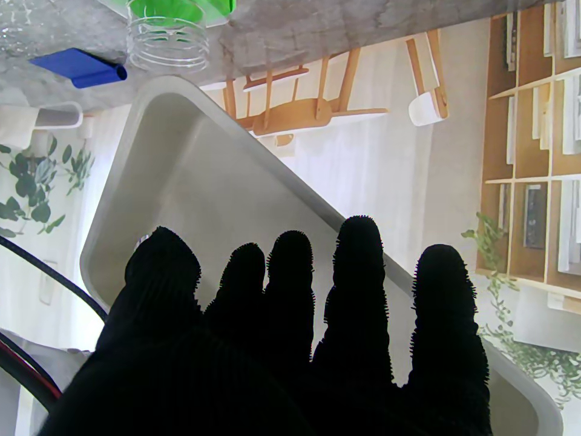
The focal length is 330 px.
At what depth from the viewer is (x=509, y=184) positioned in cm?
41.1

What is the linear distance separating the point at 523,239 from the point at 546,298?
7.0 centimetres

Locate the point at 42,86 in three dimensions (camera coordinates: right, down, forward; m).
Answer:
(-0.522, -0.275, 0.675)

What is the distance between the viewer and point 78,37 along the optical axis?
456 millimetres

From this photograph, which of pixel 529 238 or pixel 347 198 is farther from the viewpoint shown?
pixel 347 198

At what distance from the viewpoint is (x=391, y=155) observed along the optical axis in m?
0.495

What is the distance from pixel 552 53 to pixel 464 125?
12.2 cm

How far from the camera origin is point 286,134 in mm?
603

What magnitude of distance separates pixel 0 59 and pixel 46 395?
1.873ft

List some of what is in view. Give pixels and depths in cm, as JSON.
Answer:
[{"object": "scraper", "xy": [79, 66], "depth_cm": 55.0}, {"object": "tray", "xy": [216, 182], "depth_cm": 24.1}]

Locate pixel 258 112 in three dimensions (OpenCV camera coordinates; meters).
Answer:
(-0.064, -0.210, 0.659)

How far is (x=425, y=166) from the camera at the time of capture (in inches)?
18.35

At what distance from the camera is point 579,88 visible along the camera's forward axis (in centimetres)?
39.1

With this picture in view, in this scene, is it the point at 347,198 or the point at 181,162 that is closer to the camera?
the point at 181,162

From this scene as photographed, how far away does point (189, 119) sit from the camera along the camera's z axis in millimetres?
231

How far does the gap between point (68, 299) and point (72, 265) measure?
9.9 cm

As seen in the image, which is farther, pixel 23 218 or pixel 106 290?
pixel 23 218

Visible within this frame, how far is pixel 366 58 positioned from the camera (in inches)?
21.32
